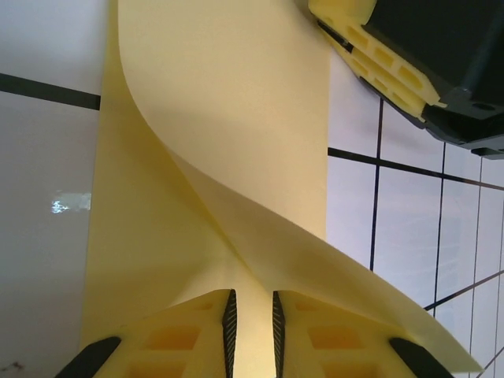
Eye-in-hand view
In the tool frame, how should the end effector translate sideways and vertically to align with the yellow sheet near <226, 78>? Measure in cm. It's 1.0 centimeters to the left and 5.9 centimeters up in the gripper's frame.
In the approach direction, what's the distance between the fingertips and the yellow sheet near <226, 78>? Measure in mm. 45 millimeters more.
